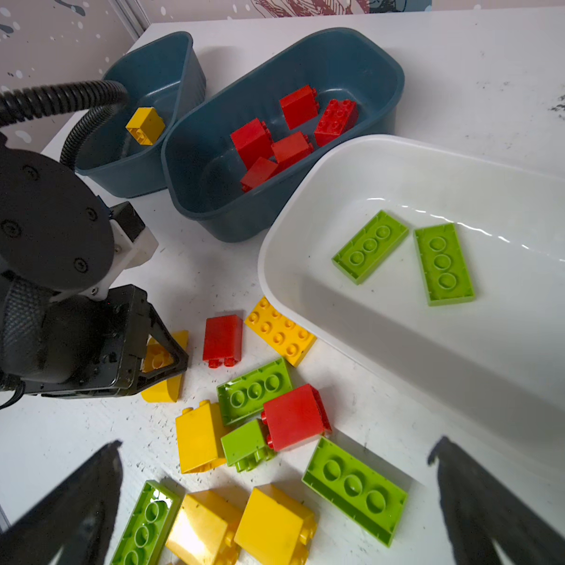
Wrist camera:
(1) If this image were projected onto a thin screen and watched from in front of the screen, would the green lego @ <364, 495> appear to the left or right of the yellow lego @ <279, 332>?
A. right
B. left
Solution: A
(2) If someone pokes the left side of the green lego @ <364, 495> from the camera's perspective, does it slide closer or farther with respect to the yellow lego @ <279, 332>?
A. farther
B. closer
Solution: A
(3) If the robot must leave behind whichever item appears nearer the top of the photo, which of the yellow lego @ <279, 332> or the red plastic brick @ <295, 418> does it take?
A. the red plastic brick
B. the yellow lego
Solution: A
